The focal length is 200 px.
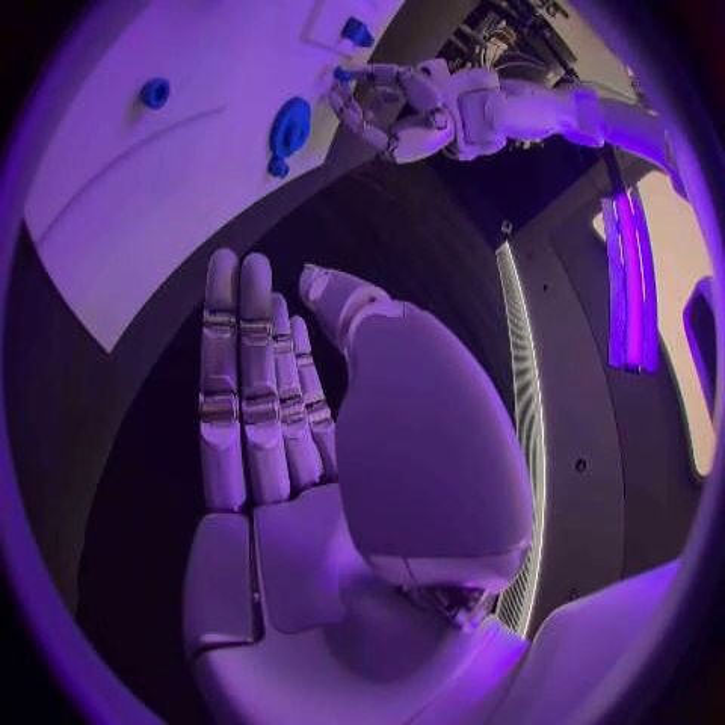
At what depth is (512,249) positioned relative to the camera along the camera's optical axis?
2.163 metres

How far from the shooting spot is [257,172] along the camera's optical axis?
0.173 metres

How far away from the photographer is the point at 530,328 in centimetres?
169.1

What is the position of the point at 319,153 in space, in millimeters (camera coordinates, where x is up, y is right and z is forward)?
(280, -63, 268)

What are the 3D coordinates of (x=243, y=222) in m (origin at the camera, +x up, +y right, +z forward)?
(0.154, -0.156, 0.229)

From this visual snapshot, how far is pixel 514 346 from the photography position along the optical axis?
184.1cm

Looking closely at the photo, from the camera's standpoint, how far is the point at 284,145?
0.550 ft

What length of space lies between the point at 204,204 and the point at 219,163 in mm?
33

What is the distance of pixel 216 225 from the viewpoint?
166 millimetres

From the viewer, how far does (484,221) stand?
7.386ft

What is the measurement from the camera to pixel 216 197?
0.464 ft

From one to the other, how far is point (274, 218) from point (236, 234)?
0.093 m

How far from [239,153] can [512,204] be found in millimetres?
3212

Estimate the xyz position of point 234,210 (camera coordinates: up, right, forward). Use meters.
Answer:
(0.136, -0.137, 0.179)

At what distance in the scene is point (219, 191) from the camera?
0.459 feet

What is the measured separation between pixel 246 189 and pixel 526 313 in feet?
8.562
